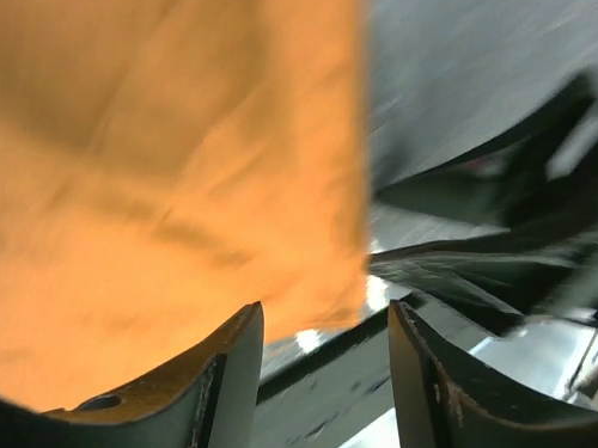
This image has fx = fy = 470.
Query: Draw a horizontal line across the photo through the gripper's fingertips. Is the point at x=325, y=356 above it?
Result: no
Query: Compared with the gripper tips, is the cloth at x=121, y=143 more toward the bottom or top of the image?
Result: top
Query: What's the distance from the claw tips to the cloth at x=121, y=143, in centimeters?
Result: 9.5 cm
